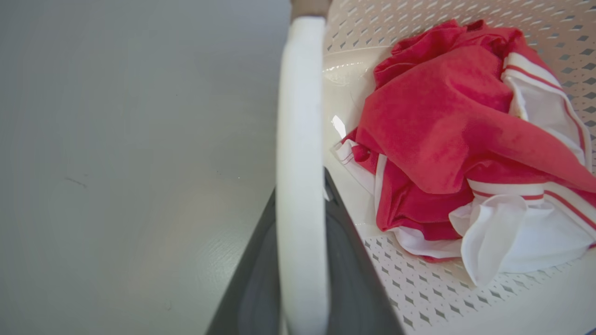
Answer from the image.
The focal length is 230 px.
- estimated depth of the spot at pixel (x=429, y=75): 14.4 cm.
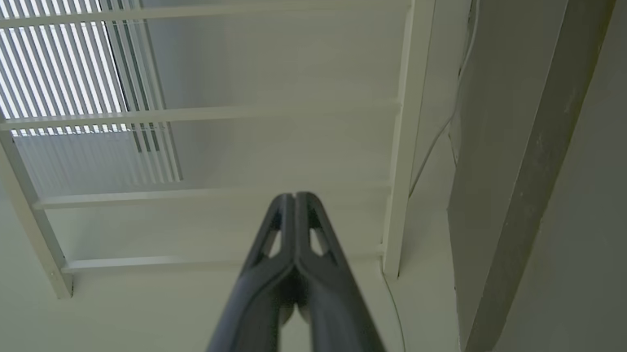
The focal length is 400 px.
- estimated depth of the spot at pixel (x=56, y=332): 97.6 cm.
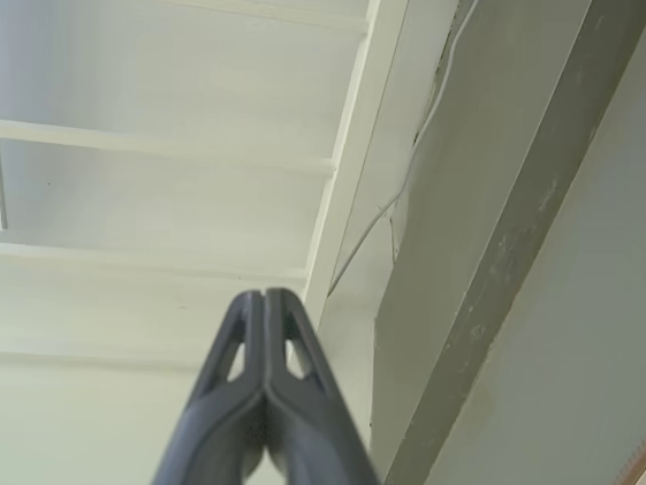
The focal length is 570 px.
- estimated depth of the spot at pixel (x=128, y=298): 101.6 cm.
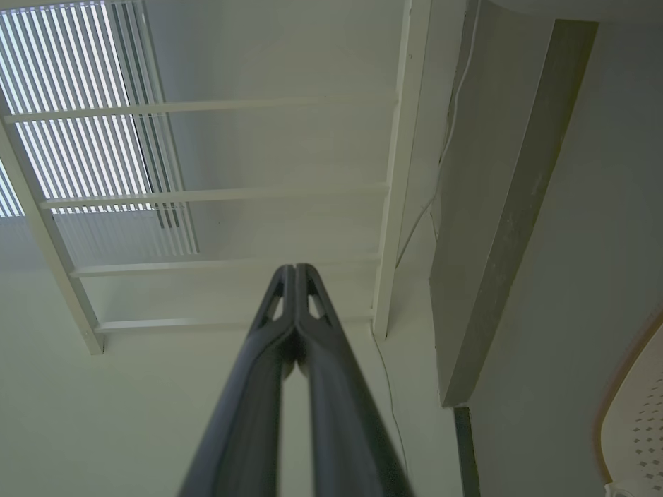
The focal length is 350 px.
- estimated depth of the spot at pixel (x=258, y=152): 92.3 cm.
